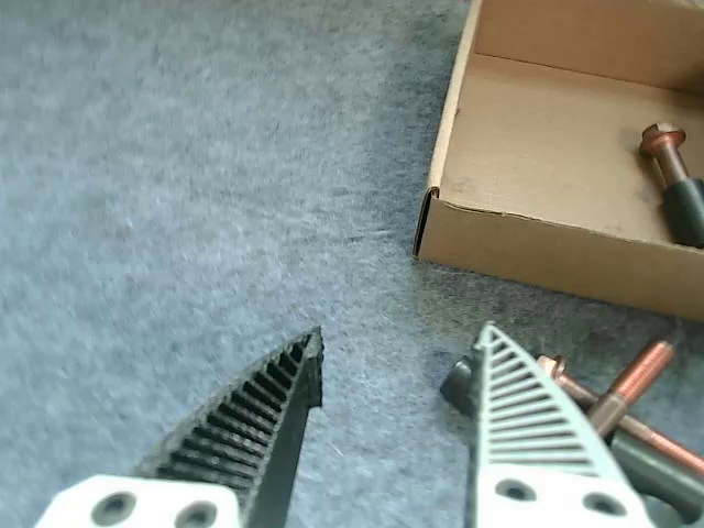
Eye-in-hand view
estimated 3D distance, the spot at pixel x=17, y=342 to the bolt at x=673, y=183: 0.302m.
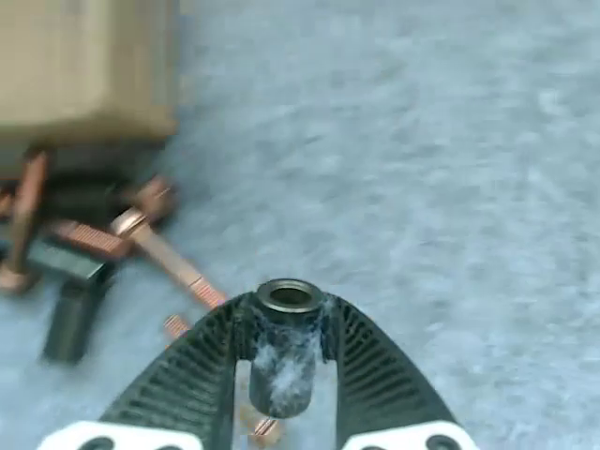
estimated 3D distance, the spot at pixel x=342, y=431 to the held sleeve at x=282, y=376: 0.039m.
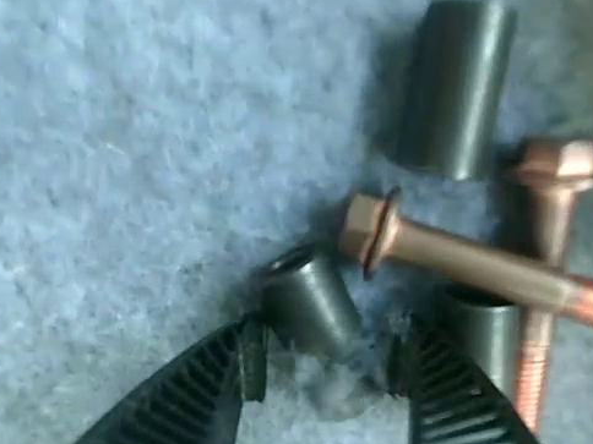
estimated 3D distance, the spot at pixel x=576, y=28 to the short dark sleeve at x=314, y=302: 0.080m.
